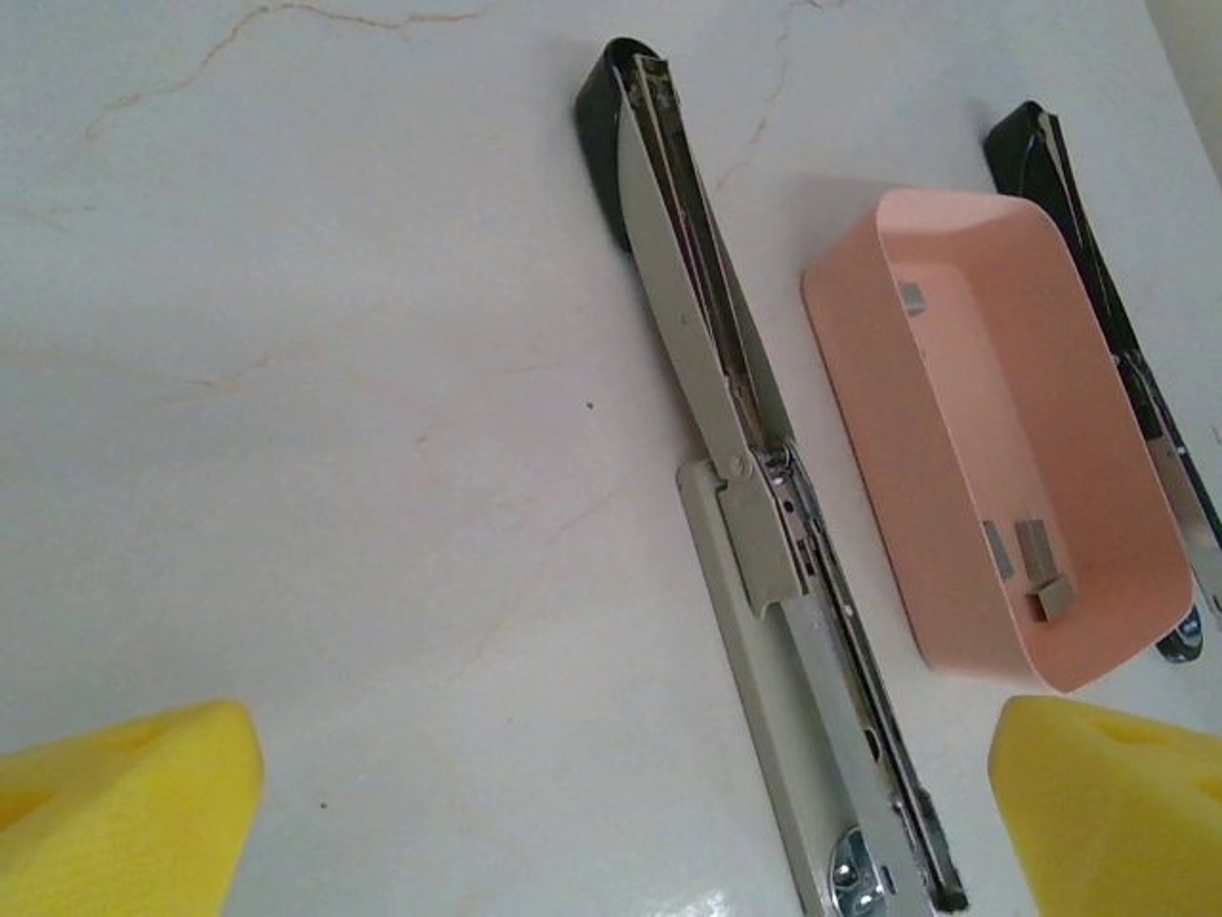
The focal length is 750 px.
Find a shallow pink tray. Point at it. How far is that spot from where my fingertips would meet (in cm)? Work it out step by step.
Where the fingertips would meet: pixel (624, 737), depth ~ 9.4 cm
Shallow pink tray: pixel (982, 400), depth ~ 33.2 cm
Ahead = object depth - fingertip depth = 33.2 - 9.4 = 23.8 cm
Right of the fingertips ~ 16.3 cm
Down from the fingertips ~ -6.0 cm
Total distance = sqrt(ahead**2 + right**2 + down**2) = sqrt(23.8**2 + 16.3**2 + (-6.0)**2) = 29.5 cm
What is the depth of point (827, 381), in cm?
28.5
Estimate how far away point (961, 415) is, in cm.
32.1
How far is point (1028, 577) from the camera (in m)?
0.31
